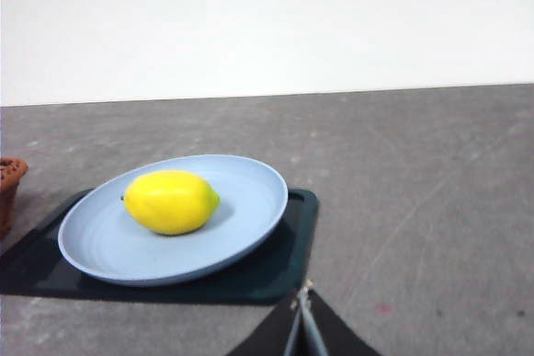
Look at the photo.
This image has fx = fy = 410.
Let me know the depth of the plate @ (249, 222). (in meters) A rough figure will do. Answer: 0.38 meters
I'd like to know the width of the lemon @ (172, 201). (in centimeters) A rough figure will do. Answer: 8 centimeters
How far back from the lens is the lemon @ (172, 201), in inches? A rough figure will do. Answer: 14 inches
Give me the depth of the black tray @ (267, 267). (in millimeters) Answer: 328 millimeters
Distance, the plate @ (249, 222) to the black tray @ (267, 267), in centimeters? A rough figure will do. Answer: 6 centimeters
